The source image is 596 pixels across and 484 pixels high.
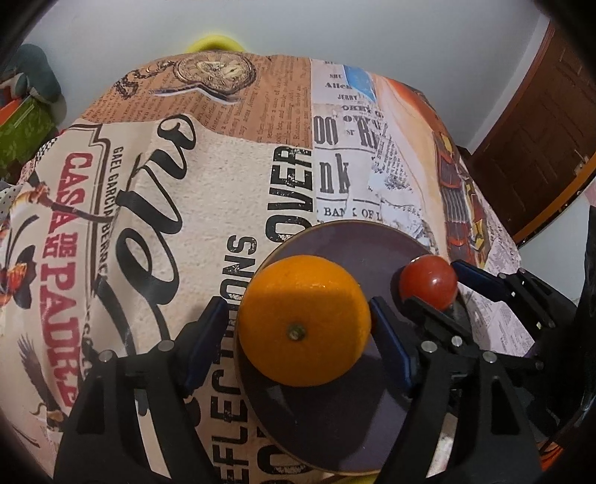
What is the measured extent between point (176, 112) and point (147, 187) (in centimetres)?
10.9

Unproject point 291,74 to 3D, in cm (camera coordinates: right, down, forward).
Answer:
(-1.1, -27.4, 30.7)

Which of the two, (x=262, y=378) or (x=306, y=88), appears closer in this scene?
(x=262, y=378)

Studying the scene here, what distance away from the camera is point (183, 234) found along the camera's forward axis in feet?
0.539

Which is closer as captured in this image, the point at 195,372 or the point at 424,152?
the point at 195,372

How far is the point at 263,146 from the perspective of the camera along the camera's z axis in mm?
232

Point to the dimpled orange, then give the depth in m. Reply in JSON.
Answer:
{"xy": [304, 322], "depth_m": 0.091}

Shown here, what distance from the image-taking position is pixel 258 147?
230 mm

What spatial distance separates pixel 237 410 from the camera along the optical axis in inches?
4.25

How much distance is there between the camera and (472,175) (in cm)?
156.8

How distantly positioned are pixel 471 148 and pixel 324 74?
2039mm

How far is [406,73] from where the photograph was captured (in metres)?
0.954

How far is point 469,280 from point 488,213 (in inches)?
9.05

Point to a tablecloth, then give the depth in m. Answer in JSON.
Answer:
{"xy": [209, 209], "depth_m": 0.180}

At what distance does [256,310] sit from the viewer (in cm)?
9.5

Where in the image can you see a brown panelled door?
(536, 142)

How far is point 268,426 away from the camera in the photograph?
92 millimetres

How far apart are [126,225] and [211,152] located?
0.371ft

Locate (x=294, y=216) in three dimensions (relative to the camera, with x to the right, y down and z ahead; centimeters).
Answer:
(-0.4, -2.0, 19.8)

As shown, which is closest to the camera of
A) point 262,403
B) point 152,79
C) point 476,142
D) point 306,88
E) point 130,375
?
point 130,375
